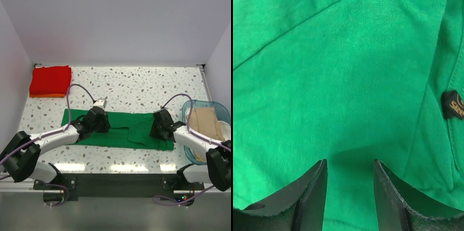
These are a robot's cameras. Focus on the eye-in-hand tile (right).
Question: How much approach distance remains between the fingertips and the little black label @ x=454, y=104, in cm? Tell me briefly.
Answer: 1.8 centimeters along the approach axis.

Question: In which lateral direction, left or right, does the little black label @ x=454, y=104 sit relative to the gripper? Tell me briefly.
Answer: For the little black label @ x=454, y=104, it's right.

